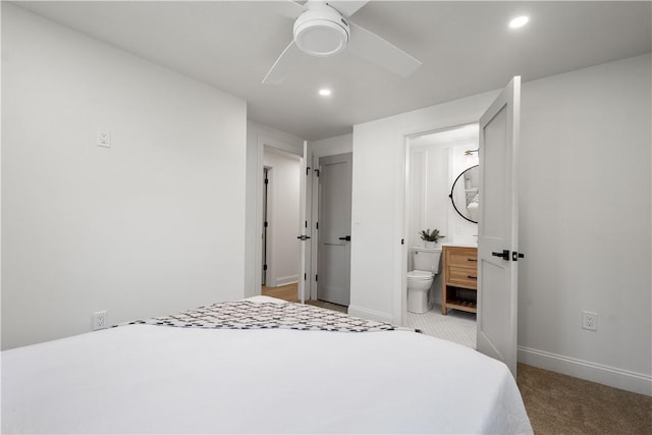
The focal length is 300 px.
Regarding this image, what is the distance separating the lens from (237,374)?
3.05 feet

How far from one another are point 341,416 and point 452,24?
2058 millimetres

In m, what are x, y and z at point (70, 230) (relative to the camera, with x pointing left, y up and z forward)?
(1.58, -0.08, 1.85)

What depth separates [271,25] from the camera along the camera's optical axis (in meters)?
1.79

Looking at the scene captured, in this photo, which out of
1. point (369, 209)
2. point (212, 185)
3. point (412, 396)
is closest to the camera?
point (412, 396)

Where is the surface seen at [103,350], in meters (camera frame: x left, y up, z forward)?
(0.80, -0.48, 1.07)

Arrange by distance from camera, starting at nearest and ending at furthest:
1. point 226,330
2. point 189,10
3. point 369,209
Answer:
point 226,330, point 189,10, point 369,209

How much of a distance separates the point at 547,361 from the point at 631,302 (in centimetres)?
71

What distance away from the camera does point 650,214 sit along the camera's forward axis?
2.01 m

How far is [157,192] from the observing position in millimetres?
2270

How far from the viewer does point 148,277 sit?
86.7 inches

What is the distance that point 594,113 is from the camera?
2.20m

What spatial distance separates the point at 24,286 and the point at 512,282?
2.92m

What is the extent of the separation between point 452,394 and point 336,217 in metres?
3.41

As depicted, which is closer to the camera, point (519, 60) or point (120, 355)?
point (120, 355)

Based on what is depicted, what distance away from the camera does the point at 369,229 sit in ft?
11.4

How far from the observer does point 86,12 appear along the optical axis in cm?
172

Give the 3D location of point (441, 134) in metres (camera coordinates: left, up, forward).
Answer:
(-1.52, 1.09, 3.92)

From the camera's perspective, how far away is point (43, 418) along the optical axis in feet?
2.39

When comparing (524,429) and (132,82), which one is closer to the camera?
(524,429)

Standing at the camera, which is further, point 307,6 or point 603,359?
point 603,359

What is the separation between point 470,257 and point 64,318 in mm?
3688

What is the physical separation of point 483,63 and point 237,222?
2412 mm
